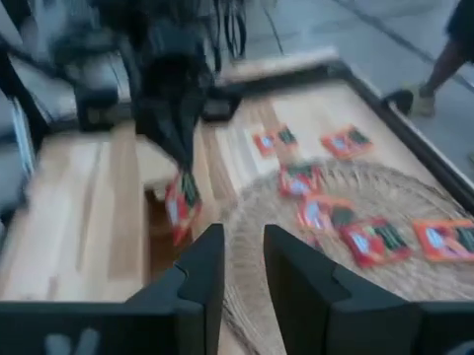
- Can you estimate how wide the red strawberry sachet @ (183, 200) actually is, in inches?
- 1.4 in
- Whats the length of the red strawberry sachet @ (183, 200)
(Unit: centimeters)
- 6.3 cm
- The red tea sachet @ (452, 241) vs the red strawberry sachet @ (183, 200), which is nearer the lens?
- the red strawberry sachet
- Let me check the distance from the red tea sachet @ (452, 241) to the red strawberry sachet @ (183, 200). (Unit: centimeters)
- 36.5 cm
